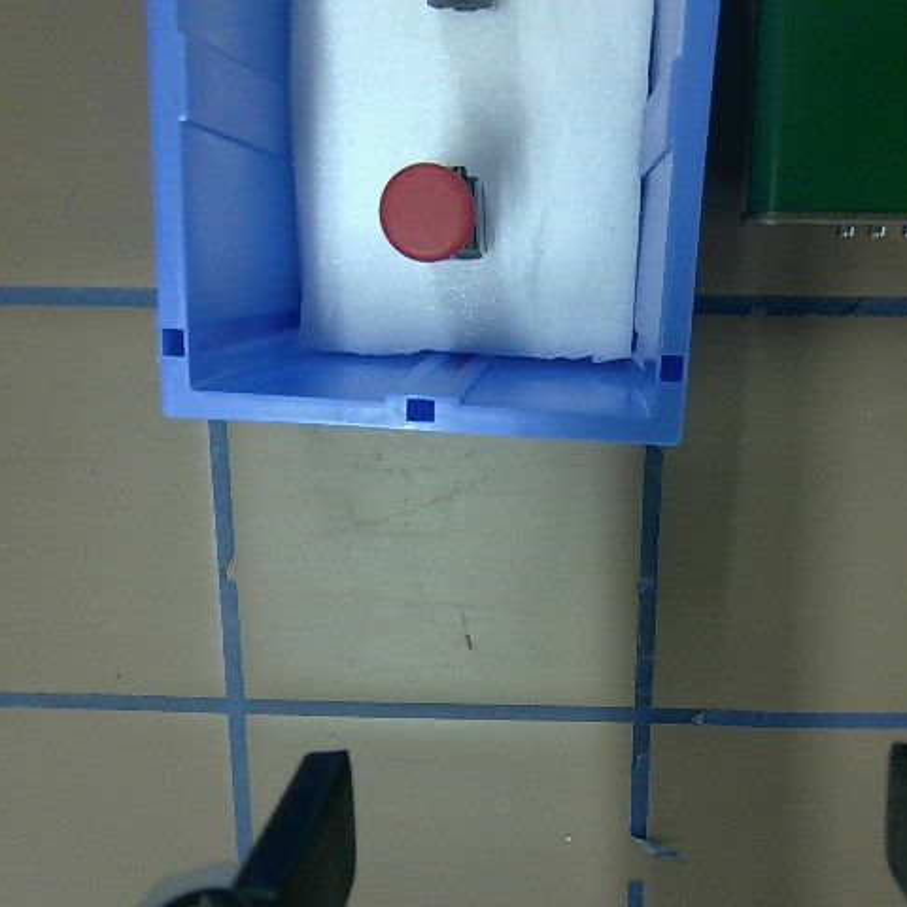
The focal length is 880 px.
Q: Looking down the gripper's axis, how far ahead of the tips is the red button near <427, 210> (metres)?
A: Approximately 0.200 metres
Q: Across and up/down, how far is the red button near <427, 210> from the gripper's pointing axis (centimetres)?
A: Left: 6.0 centimetres, up: 13.2 centimetres
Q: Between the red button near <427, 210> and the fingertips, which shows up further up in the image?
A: The red button near <427, 210>
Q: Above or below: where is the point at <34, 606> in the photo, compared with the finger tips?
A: Above
